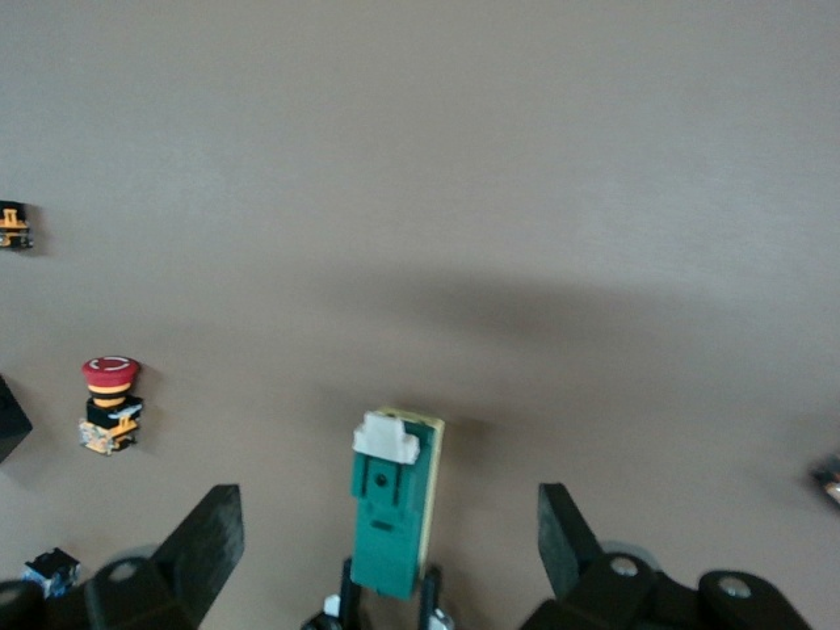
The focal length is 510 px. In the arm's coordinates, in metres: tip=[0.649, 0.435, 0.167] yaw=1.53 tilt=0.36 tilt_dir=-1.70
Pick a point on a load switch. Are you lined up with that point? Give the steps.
Load switch: at (390, 519)
Where the gripper would land: (500, 387)
Gap right in the picture: about -0.065 m
Gap up in the picture: about -0.084 m
Picture right, in the arm's axes = (cos(yaw), sin(yaw)) = (cos(1.53), sin(1.53)) = (0.041, 0.999)
Picture up, in the arm's axes = (-sin(yaw), cos(yaw)) = (-0.999, 0.041)
Move = gap right * picture right + gap up * picture up = -0.065 * (0.041, 0.999) + (-0.084) * (-0.999, 0.041) = (0.081, -0.068) m
New position = tip + move = (0.649, 0.435) + (0.081, -0.068) = (0.730, 0.367) m
Distance to move = sqrt(0.081^2 + (-0.068)^2) = 0.106 m
Lined up (within 0.02 m)? 0.106 >= 0.02, so no
